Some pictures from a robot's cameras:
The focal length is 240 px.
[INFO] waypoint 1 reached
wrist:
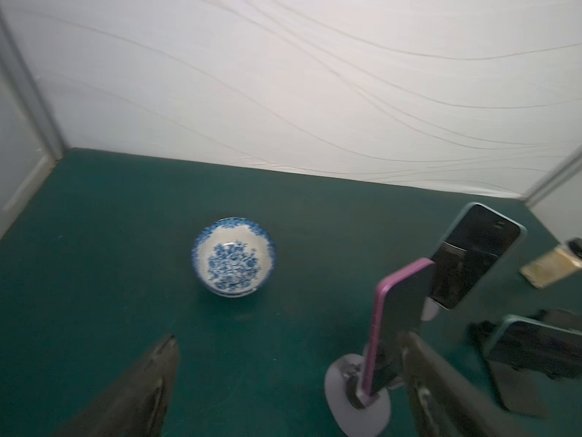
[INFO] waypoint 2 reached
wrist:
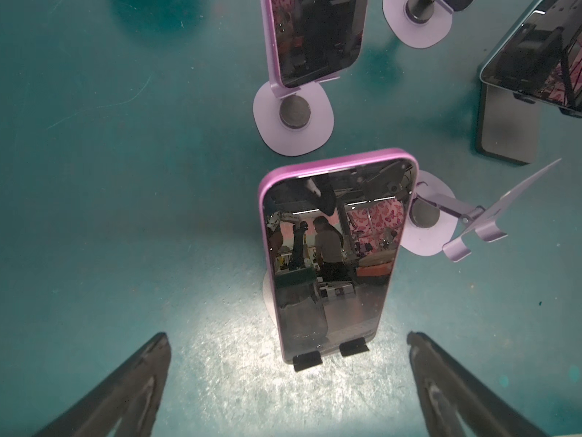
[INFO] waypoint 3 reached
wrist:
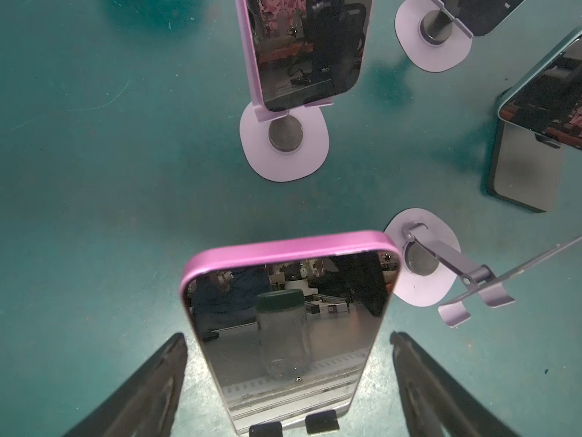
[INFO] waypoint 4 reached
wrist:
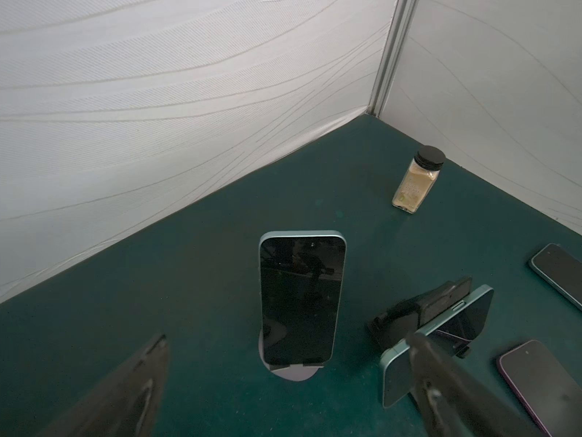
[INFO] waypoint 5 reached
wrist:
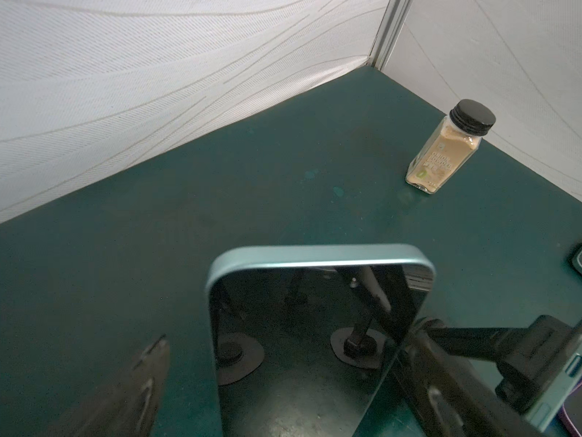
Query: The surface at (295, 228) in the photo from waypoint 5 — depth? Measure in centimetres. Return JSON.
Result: {"value_cm": 28.3}
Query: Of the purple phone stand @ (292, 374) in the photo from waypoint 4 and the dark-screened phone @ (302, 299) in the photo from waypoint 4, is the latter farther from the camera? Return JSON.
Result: {"value": false}
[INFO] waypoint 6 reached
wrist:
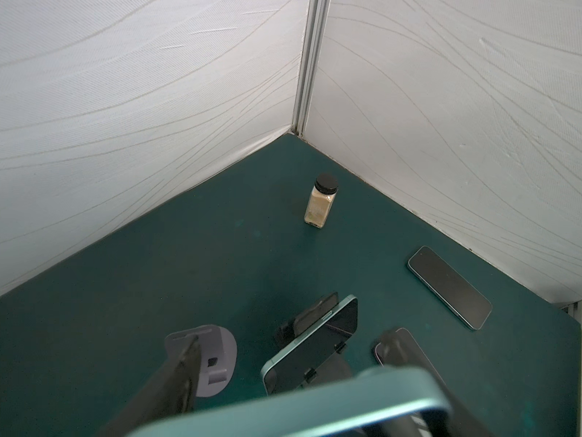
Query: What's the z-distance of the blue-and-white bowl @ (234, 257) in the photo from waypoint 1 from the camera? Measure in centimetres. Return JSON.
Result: {"value_cm": 39.2}
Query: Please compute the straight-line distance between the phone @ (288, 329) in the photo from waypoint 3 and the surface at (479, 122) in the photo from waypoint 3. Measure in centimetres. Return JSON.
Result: {"value_cm": 29.2}
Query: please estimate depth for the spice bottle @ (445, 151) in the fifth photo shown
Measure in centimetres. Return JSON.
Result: {"value_cm": 28.6}
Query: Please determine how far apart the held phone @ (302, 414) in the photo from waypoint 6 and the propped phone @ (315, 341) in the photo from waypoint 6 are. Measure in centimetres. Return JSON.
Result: {"value_cm": 26.6}
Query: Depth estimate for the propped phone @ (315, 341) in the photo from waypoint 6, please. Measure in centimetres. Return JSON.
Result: {"value_cm": 29.3}
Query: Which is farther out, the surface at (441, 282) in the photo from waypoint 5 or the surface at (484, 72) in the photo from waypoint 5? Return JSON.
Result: {"value": "surface at (484, 72) in the photo from waypoint 5"}
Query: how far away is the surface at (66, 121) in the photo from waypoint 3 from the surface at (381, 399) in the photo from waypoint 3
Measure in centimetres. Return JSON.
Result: {"value_cm": 36.7}
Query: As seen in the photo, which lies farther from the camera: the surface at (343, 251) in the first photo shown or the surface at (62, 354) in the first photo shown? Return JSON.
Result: {"value": "surface at (343, 251) in the first photo shown"}
